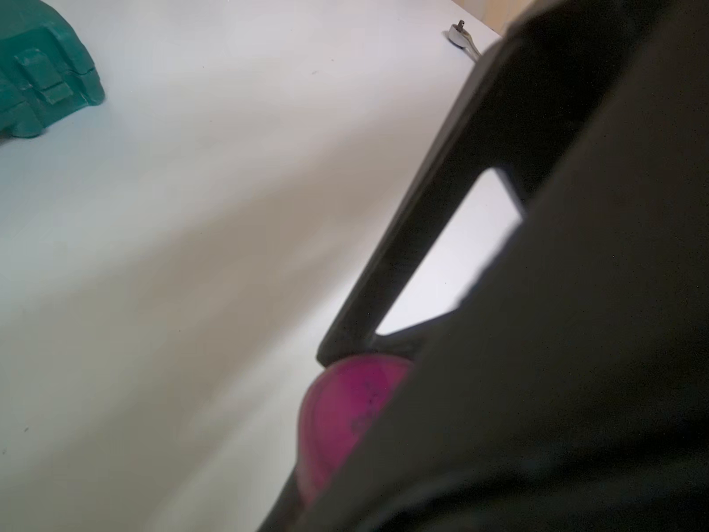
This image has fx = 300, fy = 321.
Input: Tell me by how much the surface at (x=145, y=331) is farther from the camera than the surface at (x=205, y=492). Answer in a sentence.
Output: The gap is 2.9 cm.
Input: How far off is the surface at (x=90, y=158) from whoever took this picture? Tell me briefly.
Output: Somewhere near 22.7 cm.
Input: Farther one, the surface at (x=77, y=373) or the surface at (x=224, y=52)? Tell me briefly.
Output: Farther: the surface at (x=224, y=52)
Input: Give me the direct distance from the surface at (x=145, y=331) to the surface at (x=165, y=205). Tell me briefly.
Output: Approximately 8.6 cm.
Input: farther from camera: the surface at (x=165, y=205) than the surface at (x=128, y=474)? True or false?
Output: true
